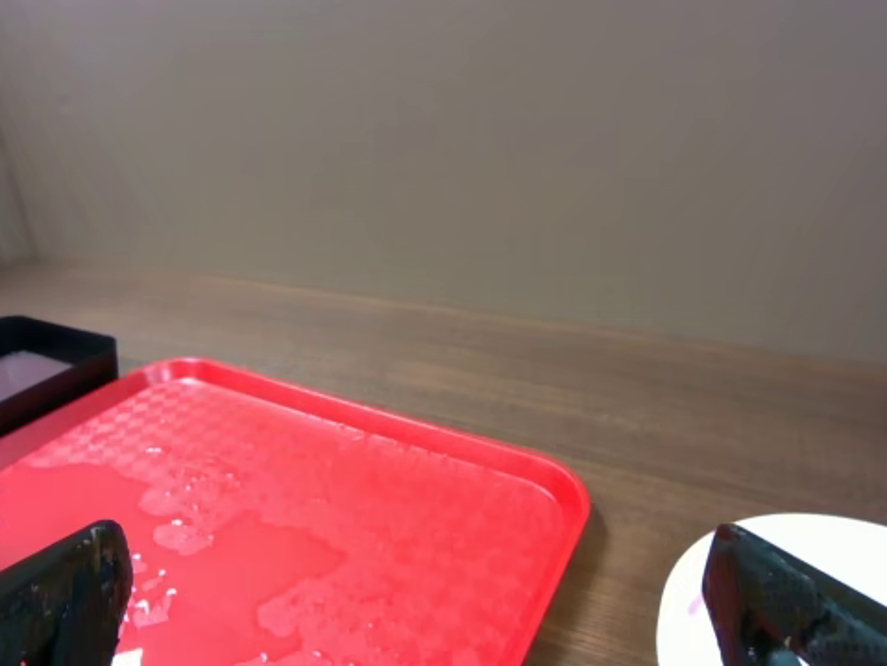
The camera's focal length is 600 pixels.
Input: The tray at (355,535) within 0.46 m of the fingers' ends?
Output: yes
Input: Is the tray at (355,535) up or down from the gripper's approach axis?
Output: down
